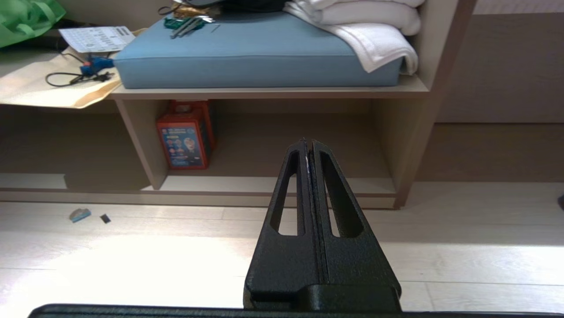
pixel (x=113, y=289) distance to camera - 0.767m.
Distance (pixel (x=57, y=114), pixel (x=532, y=43)) - 2.027m.
camera depth of pixel (x=368, y=28) - 0.704m.
extra depth of pixel (x=57, y=114) over pixel (x=470, y=160) - 0.202m.
sensor-to-pixel (x=458, y=98) distance - 1.245m.
depth to pixel (x=361, y=138) - 1.132m.
pixel (x=532, y=43) depth estimate - 1.095m.
